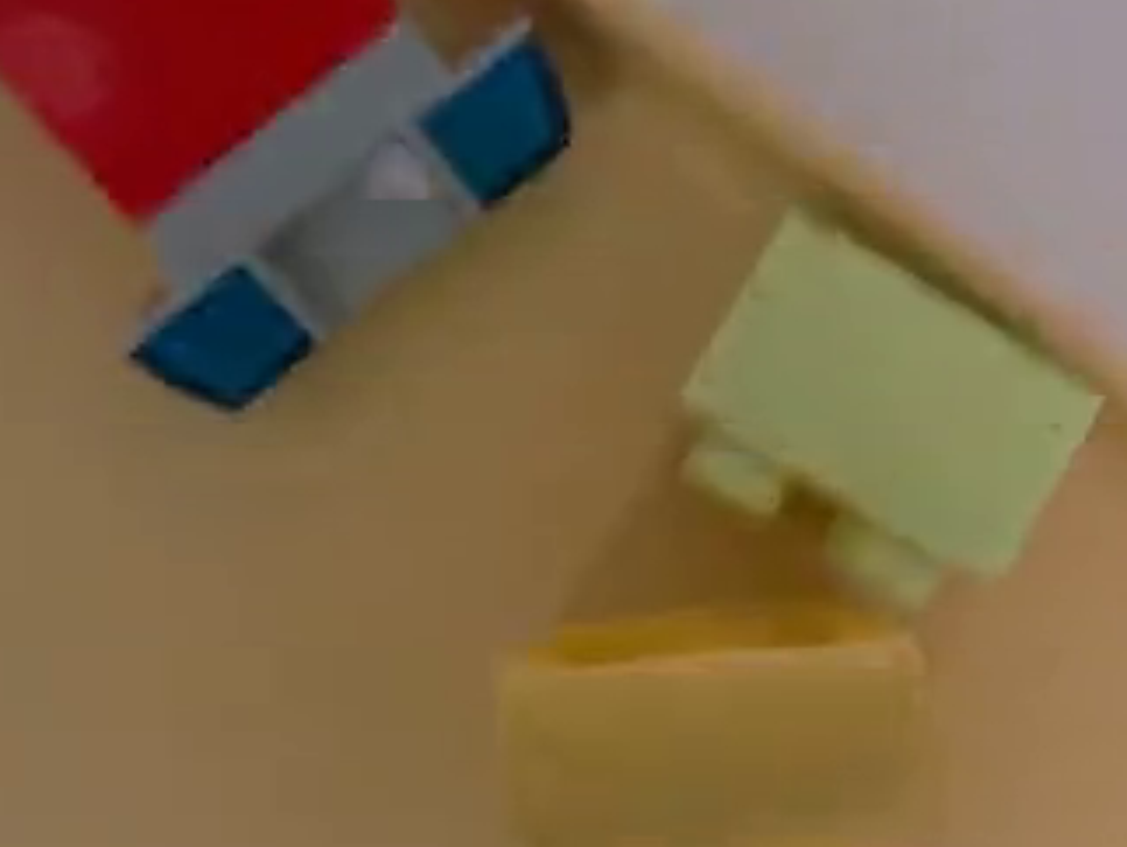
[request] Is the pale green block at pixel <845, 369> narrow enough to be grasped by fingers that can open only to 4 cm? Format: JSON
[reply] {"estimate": true}
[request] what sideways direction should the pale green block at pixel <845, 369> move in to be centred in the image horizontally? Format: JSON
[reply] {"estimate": "left"}
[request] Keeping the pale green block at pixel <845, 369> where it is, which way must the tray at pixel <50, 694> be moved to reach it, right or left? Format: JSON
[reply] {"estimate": "right"}
